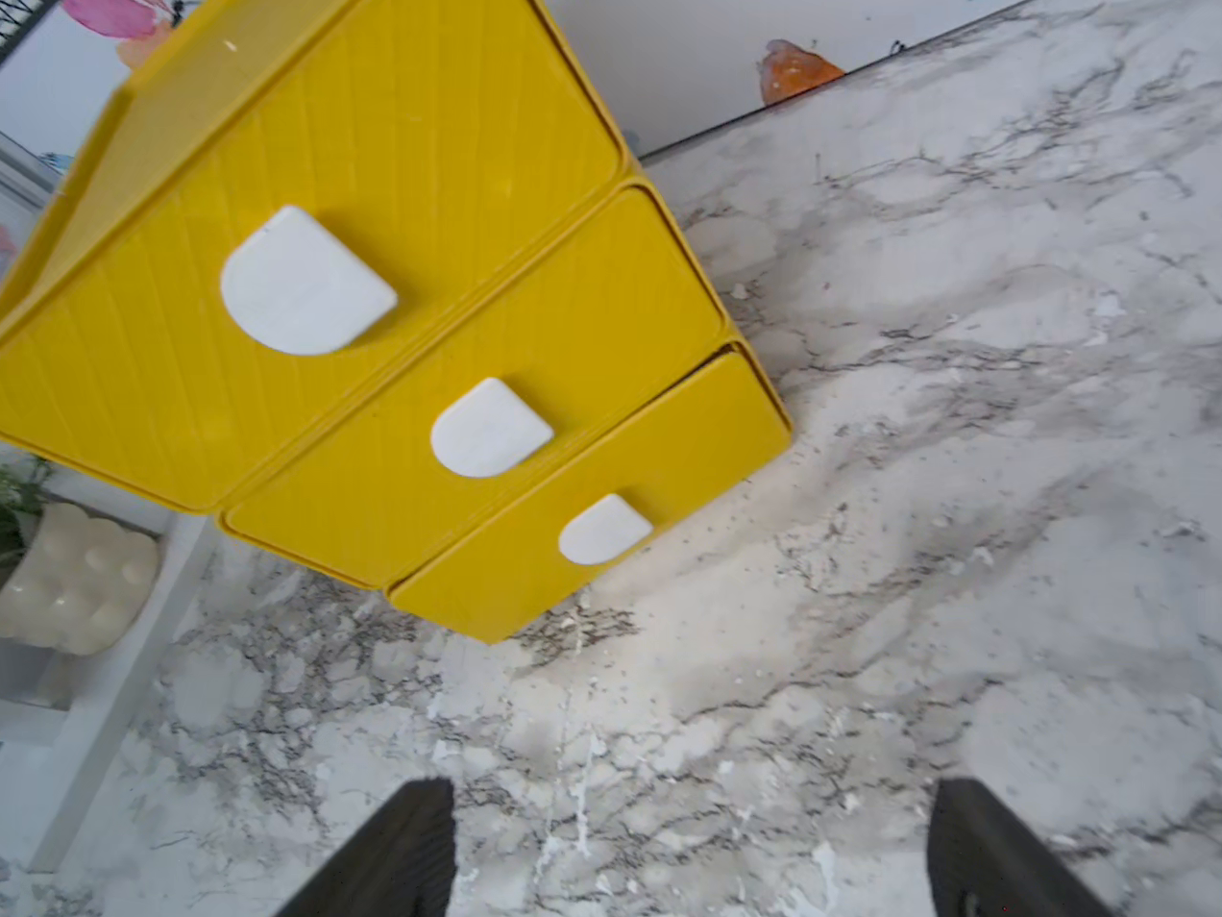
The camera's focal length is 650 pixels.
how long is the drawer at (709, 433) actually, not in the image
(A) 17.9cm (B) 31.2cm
A
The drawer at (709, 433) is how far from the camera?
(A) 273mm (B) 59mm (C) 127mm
A
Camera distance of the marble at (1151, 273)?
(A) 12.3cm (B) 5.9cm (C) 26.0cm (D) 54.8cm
C
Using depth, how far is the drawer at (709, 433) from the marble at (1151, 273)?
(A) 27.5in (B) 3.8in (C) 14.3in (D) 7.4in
D
